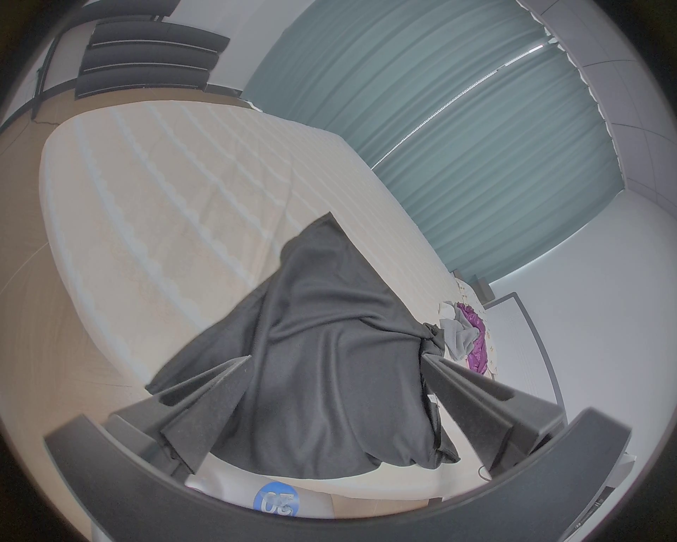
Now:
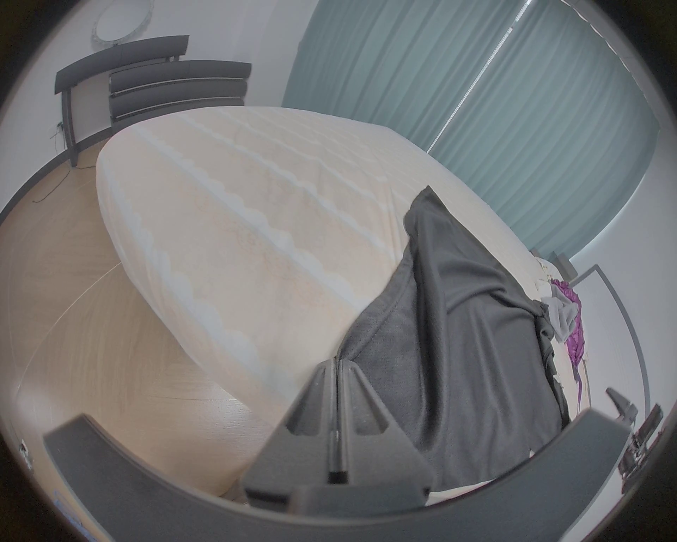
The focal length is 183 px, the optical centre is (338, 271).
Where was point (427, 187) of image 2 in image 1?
[328, 213]
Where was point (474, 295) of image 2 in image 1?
[333, 321]
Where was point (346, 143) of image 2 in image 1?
[266, 157]
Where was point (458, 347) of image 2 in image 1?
[291, 367]
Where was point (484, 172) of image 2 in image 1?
[423, 194]
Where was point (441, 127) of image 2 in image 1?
[392, 146]
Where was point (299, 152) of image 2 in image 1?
[204, 171]
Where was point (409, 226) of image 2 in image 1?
[285, 254]
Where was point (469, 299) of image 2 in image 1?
[325, 324]
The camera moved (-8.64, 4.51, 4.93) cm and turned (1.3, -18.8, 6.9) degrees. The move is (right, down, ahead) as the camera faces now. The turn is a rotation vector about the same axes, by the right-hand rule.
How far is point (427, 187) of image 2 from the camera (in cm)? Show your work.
Match in image 1: (328, 213)
Lens distortion: too large to triangulate
Estimated depth ~ 32.6 cm
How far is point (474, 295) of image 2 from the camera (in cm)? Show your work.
Match in image 1: (333, 321)
Lens distortion: too large to triangulate
Estimated depth ~ 19.7 cm
